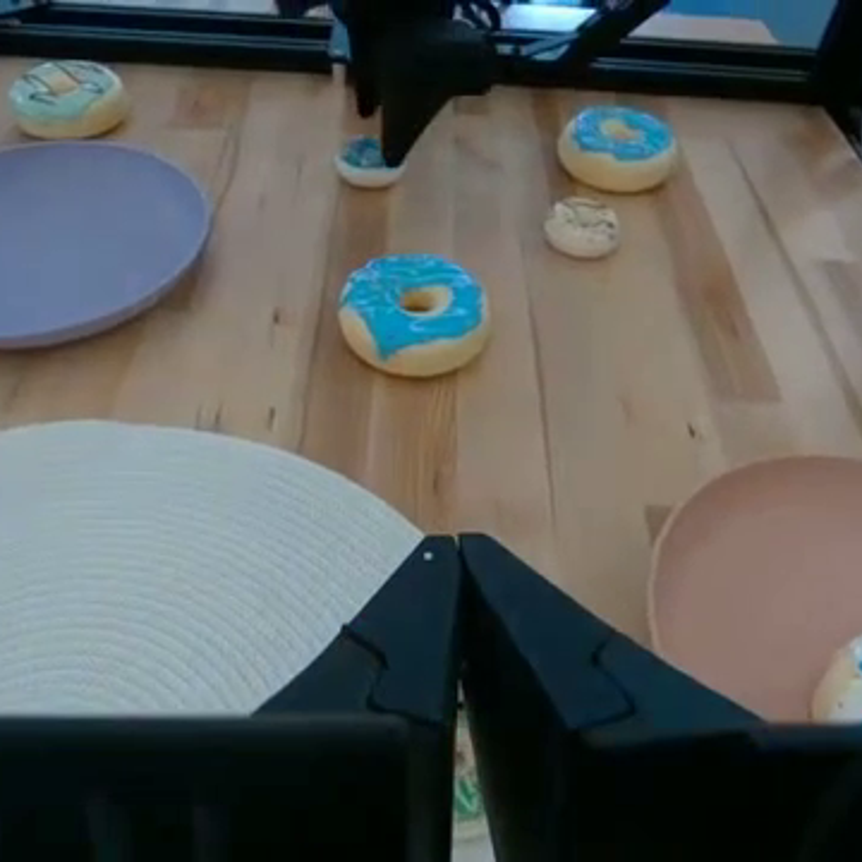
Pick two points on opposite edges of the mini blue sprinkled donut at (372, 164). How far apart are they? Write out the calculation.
Real span ≈ 4.1 cm
Edges: (345, 145), (386, 186)
Apparent span = √((386 - 345)² + (186 - 145)²) = 58 px
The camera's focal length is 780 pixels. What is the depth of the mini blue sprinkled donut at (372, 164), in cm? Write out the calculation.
Depth = focal length × real span / apparent span = 780 × 4.1 / 58 = 55.1 cm
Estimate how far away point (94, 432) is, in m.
0.375
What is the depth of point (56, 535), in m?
0.335
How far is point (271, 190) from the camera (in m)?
0.532
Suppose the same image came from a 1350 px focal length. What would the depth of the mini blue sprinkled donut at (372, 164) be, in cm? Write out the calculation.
Depth = focal length × real span / apparent span = 1350 × 4.1 / 58 = 95.4 cm
